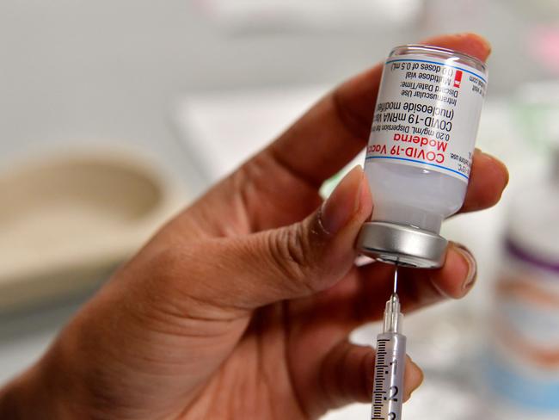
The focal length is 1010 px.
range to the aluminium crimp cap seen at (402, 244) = 22.2 centimetres.
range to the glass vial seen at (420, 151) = 22.3 centimetres.
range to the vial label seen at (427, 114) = 22.3 centimetres.
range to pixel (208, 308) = 24.6 centimetres.
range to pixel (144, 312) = 24.5 centimetres.
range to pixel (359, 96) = 27.4 centimetres.
